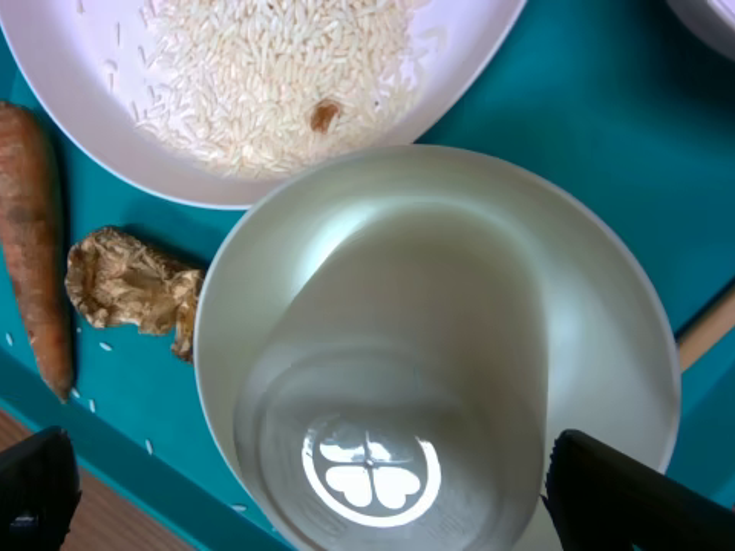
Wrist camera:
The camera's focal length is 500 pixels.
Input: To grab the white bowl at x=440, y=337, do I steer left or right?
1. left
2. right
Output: 2. right
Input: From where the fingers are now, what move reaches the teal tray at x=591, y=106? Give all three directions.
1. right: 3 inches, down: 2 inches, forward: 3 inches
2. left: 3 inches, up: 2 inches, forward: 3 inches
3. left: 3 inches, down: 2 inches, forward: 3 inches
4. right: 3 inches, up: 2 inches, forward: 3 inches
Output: 4. right: 3 inches, up: 2 inches, forward: 3 inches
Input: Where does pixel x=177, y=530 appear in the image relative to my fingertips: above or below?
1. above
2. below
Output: 2. below
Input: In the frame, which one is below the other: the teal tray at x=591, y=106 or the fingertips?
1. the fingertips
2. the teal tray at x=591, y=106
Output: 1. the fingertips
